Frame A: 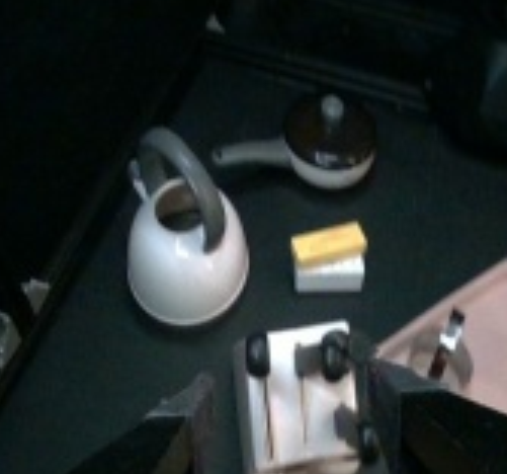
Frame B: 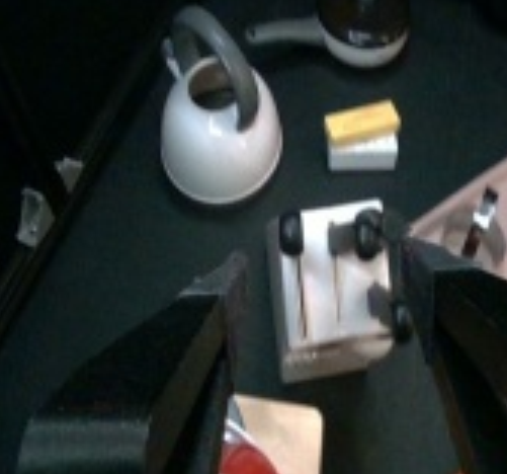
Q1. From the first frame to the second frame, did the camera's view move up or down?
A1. down

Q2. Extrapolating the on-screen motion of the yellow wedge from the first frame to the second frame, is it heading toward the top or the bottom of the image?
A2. the top

